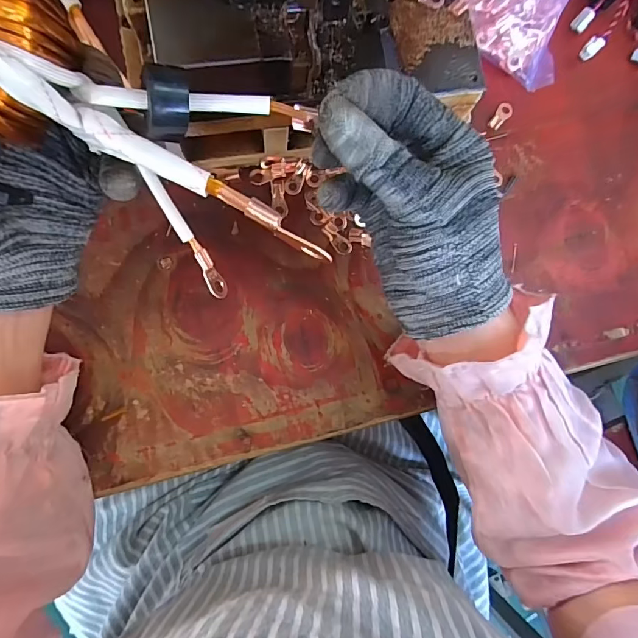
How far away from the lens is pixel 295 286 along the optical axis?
29.9 centimetres

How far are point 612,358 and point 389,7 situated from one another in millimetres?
290

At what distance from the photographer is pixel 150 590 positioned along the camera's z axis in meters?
0.338

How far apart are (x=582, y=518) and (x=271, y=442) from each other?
0.608 feet

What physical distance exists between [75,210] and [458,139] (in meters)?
0.190

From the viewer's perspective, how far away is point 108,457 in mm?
275

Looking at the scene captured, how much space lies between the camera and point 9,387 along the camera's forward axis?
22.0 centimetres

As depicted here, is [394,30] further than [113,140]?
Yes

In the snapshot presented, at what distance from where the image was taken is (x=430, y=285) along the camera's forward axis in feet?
0.638

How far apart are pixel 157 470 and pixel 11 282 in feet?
0.479

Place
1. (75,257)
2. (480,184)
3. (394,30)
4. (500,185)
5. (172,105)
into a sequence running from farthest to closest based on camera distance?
(500,185)
(394,30)
(75,257)
(480,184)
(172,105)

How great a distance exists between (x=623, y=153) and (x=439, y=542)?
0.363 metres

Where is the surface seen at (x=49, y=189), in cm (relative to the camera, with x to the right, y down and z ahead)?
(-12.9, -6.2, 20.3)

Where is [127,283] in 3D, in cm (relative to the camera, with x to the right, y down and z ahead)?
(-12.9, -2.4, 28.7)

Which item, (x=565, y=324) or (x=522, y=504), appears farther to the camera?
(x=565, y=324)

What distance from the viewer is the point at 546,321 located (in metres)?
0.220

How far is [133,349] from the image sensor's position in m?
0.284

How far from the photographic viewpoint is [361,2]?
248 millimetres

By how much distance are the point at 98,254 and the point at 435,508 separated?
0.379m

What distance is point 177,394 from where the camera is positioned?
0.283m

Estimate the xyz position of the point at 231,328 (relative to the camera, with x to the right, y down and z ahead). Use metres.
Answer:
(-0.060, 0.006, 0.292)

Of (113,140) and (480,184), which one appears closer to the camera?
(113,140)

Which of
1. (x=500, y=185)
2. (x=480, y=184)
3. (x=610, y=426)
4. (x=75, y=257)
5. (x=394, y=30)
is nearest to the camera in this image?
(x=480, y=184)
